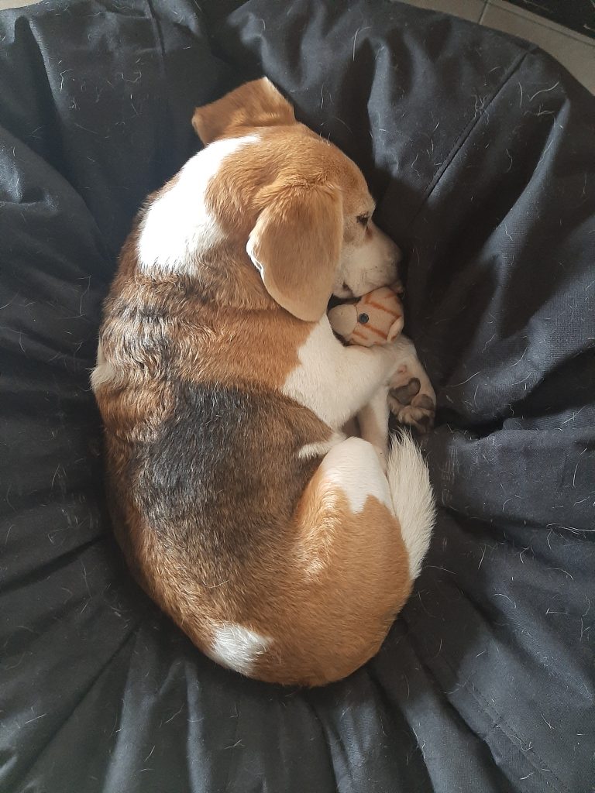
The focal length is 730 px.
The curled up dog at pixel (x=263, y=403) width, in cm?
My estimate is 27.3 centimeters.
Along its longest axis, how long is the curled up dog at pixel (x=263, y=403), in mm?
Best guess, 494 millimeters.
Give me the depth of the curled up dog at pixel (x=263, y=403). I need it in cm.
62.3 centimeters or so.
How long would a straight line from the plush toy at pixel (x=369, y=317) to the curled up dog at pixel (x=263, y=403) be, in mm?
Estimated: 143 millimeters.
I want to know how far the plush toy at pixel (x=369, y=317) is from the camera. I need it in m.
The camera is 0.690 meters from the plush toy at pixel (x=369, y=317).
